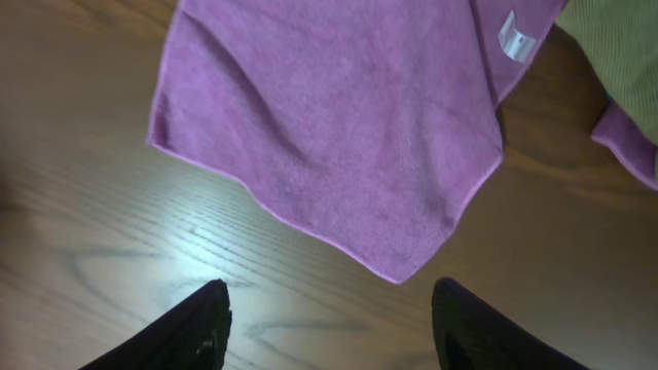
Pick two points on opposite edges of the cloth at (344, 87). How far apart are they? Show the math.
True size ≈ 29.7 cm
Edges: (173, 20), (501, 150)
Apparent size = √((501 - 173)² + (150 - 20)²) = 353 px
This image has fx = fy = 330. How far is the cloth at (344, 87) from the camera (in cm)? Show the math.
Depth = focal length × true size / apparent size = 330 × 29.7 / 353 = 27.8 cm
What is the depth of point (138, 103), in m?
0.293
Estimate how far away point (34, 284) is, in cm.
32.4
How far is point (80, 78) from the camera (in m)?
0.292
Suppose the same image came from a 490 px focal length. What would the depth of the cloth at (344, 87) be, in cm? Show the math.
Depth = focal length × true size / apparent size = 490 × 29.7 / 353 = 41.2 cm
